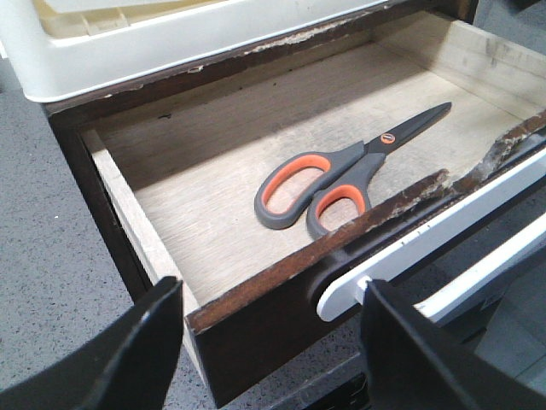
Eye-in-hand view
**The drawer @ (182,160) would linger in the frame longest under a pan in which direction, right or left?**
Left.

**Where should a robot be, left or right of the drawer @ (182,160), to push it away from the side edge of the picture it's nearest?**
Left.

